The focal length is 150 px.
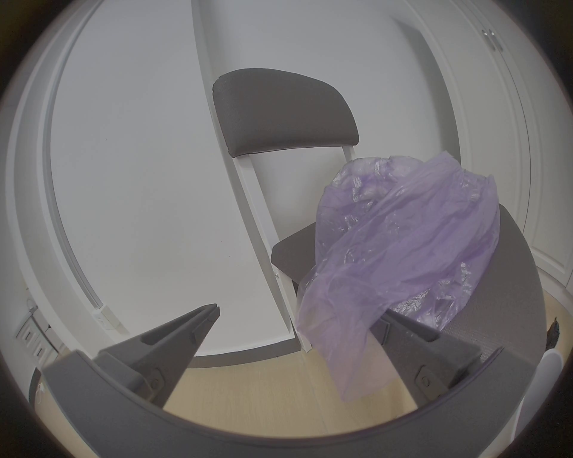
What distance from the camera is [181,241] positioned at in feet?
0.97

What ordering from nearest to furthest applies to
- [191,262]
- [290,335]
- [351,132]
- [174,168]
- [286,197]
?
[174,168], [191,262], [351,132], [290,335], [286,197]

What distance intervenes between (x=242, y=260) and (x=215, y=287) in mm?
103

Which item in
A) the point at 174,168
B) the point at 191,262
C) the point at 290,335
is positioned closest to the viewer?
the point at 174,168

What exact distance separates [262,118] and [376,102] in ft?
2.17

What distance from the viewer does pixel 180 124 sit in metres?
0.23

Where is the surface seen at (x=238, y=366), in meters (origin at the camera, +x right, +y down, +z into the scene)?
(-0.175, 0.494, 0.433)

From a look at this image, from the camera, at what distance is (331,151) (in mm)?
560

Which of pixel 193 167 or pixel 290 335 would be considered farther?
pixel 290 335

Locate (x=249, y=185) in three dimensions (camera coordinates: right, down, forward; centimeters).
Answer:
(-6.9, -8.2, 27.3)

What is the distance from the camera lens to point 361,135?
0.56 m

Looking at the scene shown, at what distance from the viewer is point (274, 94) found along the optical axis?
250 millimetres

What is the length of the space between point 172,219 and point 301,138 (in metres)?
0.32

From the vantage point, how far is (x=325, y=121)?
1.043 feet

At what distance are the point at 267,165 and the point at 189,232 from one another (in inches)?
14.22

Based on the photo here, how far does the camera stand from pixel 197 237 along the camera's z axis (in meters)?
0.30

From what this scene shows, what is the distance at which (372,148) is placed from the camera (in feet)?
1.92

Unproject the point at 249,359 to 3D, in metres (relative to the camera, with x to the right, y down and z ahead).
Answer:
(-0.131, 0.448, 0.431)

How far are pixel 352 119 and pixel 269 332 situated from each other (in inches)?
26.61

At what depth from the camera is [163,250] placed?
0.29 meters

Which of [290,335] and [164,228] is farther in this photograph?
[290,335]

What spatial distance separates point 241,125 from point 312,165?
0.39 metres
